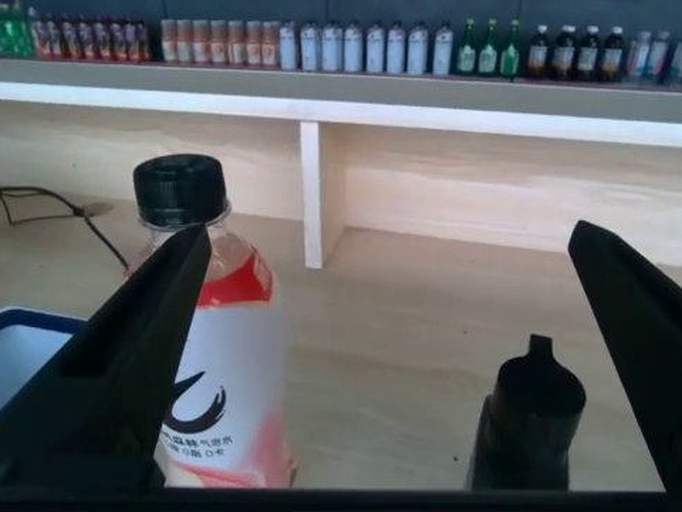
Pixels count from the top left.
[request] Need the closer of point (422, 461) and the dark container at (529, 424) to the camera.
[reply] the dark container at (529, 424)
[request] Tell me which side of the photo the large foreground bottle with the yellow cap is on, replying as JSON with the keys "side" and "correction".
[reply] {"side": "left", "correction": "The large foreground bottle's cap is black, not yellow."}
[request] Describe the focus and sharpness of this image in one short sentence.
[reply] The image is somewhat soft and low in detail.
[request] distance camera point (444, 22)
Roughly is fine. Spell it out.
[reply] one hundred seventy-three centimetres
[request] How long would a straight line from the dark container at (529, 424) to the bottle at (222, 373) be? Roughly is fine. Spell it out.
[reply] eleven centimetres
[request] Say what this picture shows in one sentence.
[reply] Black gripper fingers frame a pale wooden surface holding a drink bottle with a white and red label and a dark object with a small spout-like tip, with a row of assorted bottles and cans on a shelf behind.
